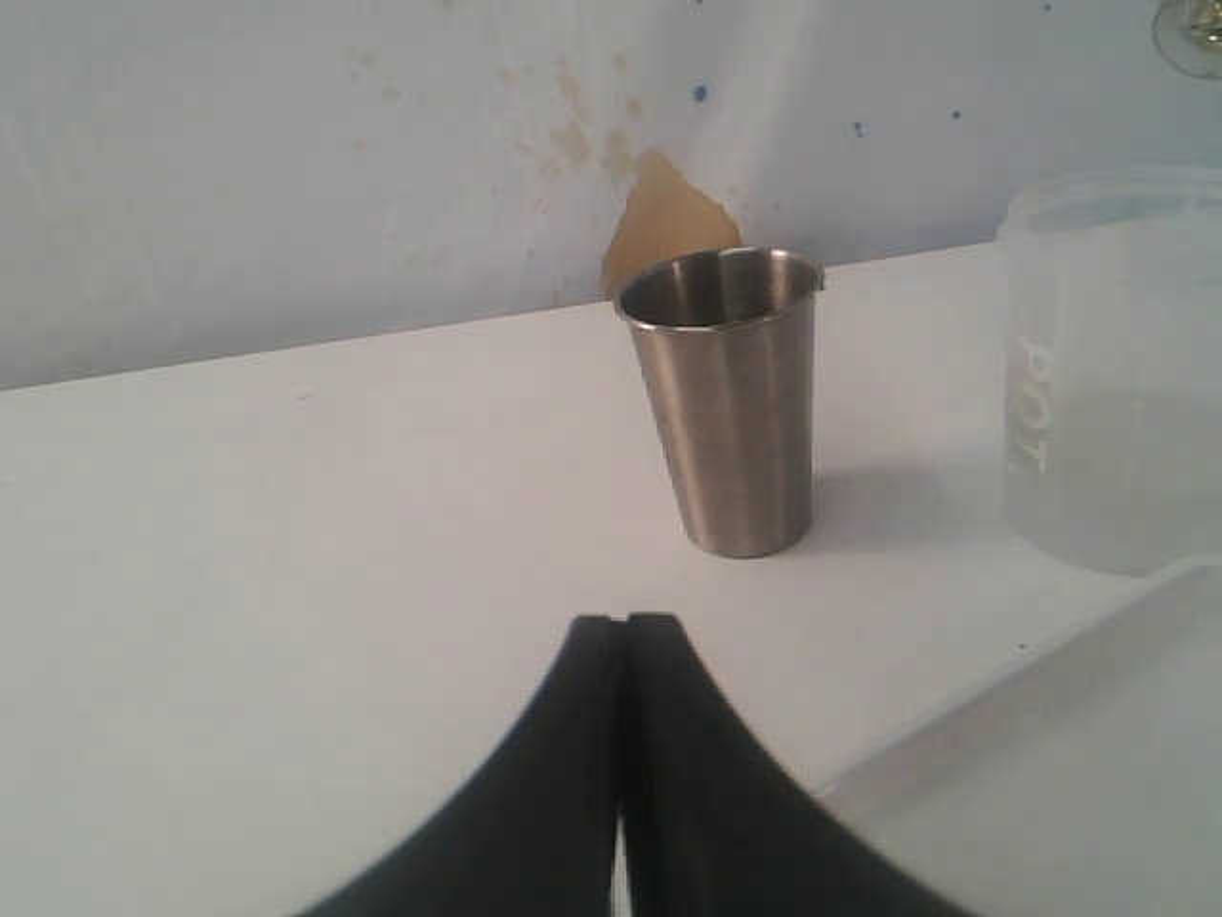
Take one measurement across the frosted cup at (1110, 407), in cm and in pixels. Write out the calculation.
Physical size ~ 16.7 cm
Edges: (1110, 172), (1110, 570)
Size in the image = 570 - 172 = 398 px
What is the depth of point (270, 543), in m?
0.519
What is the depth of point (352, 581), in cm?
47.7
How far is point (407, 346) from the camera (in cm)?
73.7
